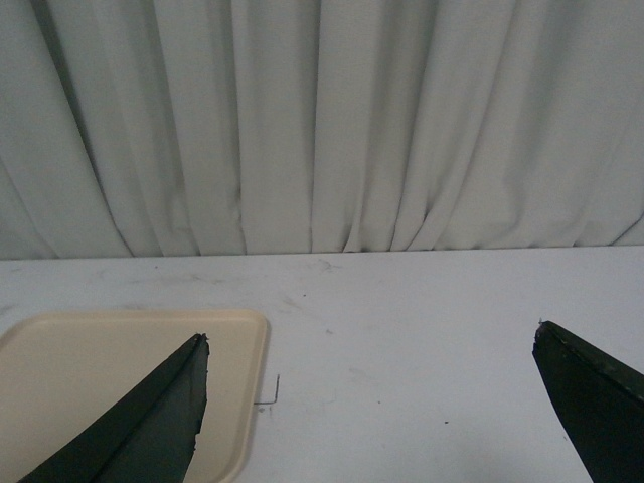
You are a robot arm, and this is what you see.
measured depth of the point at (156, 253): 0.63 metres
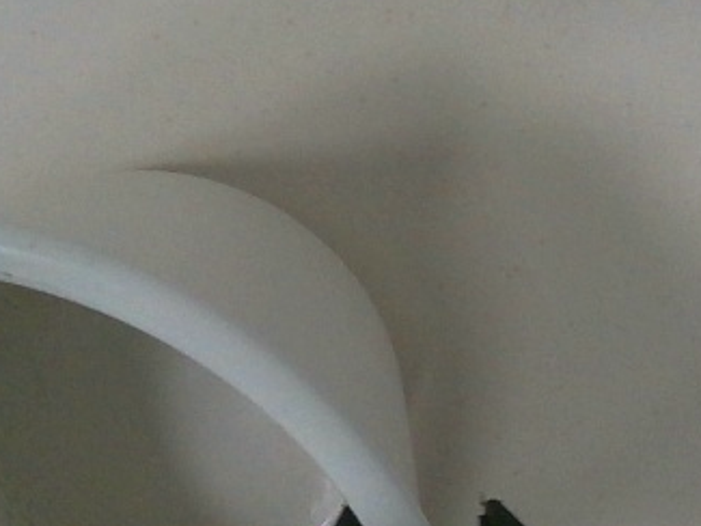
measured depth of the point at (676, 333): 0.15 metres
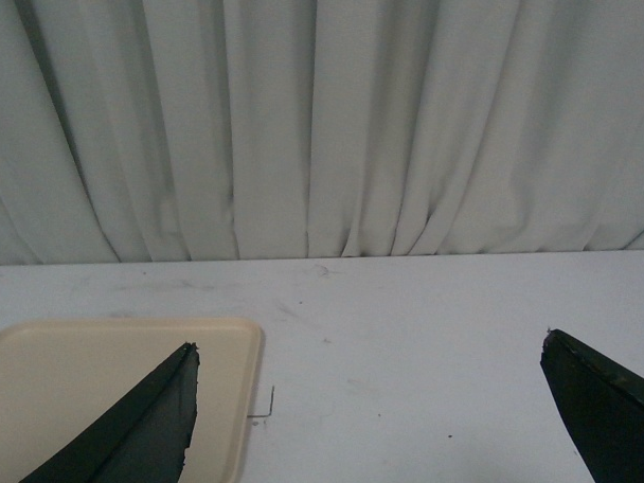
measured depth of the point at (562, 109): 0.51 metres
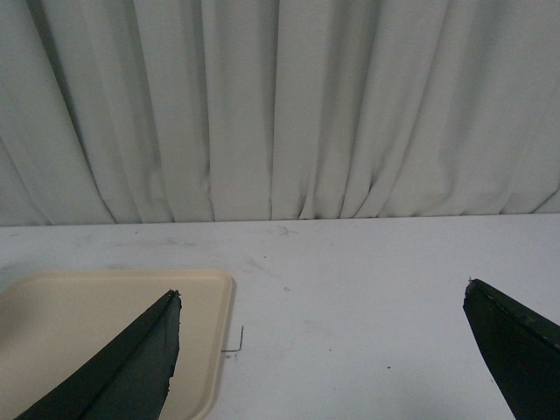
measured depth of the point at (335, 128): 0.53 metres
